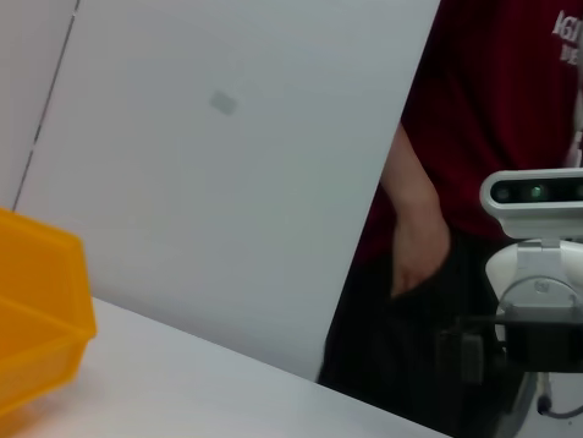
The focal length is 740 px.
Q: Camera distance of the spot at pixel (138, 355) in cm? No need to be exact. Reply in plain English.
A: In this image, the depth of the spot at pixel (138, 355) is roughly 71 cm.
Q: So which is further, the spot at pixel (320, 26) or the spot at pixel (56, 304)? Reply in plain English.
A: Given the spot at pixel (320, 26) and the spot at pixel (56, 304), the farther one from the lens is the spot at pixel (320, 26).
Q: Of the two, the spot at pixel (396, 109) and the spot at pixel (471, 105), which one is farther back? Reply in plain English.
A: Between the spot at pixel (396, 109) and the spot at pixel (471, 105), the more distant from the lens is the spot at pixel (471, 105).
